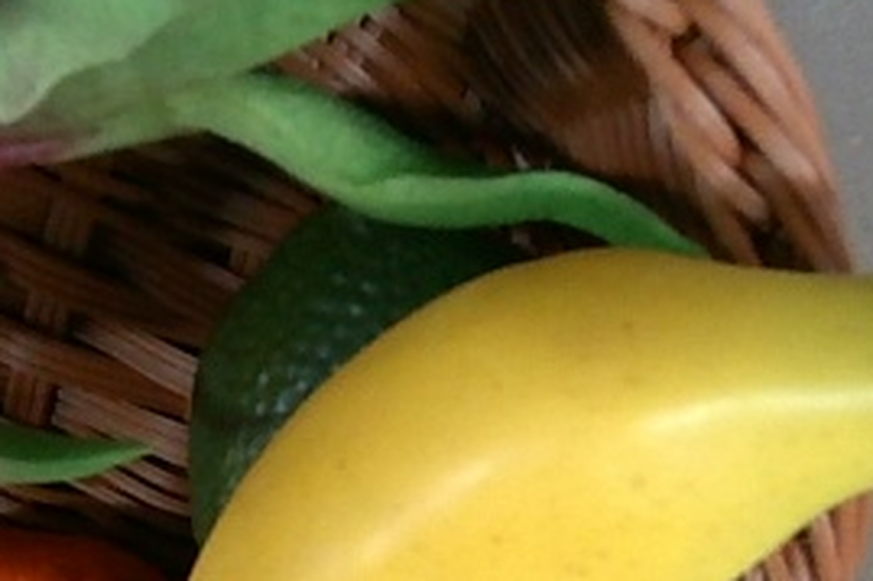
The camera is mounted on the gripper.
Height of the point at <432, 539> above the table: 117 mm
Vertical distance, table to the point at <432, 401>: 111 mm
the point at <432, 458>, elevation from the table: 114 mm
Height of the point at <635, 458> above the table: 115 mm
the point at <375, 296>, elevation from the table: 68 mm
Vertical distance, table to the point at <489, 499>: 116 mm
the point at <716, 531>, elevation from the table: 114 mm
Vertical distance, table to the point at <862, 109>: 0 mm
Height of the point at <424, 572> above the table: 117 mm
